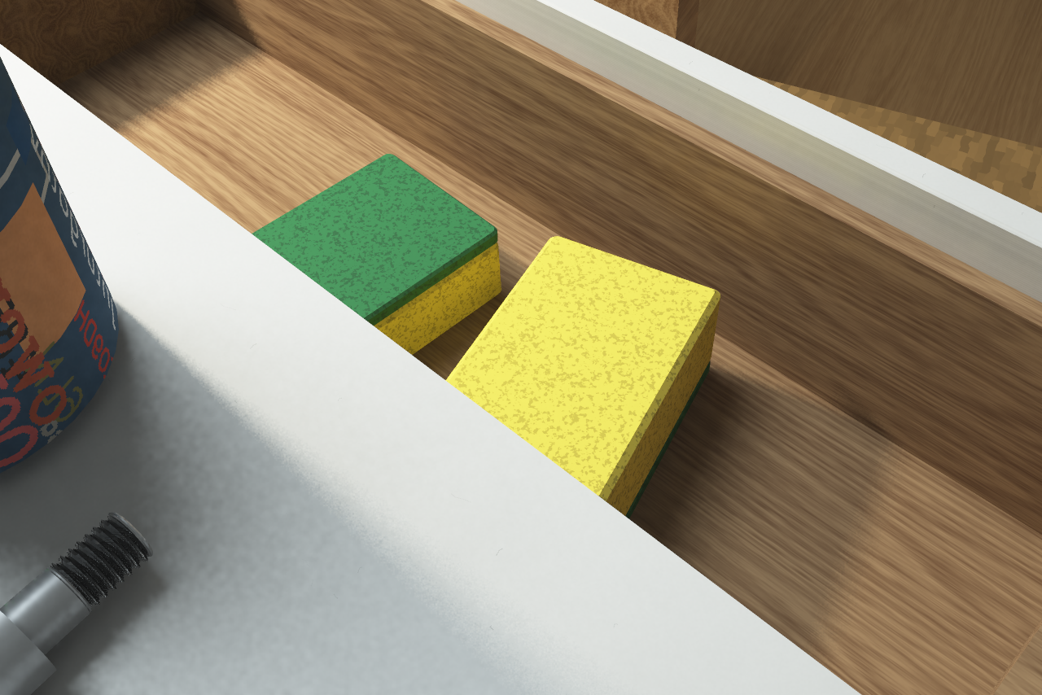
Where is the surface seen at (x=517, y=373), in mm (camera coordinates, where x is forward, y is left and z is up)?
(324, 1, -8)

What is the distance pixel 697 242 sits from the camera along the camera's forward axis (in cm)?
36.3

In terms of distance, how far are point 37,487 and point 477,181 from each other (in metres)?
0.25

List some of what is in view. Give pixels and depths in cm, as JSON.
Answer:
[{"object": "sponge", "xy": [594, 364], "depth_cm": 32.6}]

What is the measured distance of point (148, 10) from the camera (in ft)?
1.67

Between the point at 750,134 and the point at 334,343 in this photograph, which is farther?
the point at 750,134

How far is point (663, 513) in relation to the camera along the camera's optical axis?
0.34m

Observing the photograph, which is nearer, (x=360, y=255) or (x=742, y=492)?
(x=742, y=492)

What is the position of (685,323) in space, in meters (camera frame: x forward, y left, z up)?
(0.335, -0.051, 0.007)

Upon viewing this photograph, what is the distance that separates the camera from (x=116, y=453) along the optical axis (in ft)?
0.77

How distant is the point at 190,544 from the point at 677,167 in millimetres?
200

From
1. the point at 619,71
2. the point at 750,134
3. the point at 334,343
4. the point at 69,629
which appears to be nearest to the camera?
the point at 69,629

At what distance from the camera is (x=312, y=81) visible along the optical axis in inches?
19.32

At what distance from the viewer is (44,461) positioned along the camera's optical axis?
233 millimetres

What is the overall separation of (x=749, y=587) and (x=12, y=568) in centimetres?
20.0

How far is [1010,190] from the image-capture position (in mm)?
1062

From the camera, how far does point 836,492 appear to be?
1.116 ft

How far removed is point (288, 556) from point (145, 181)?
127 millimetres
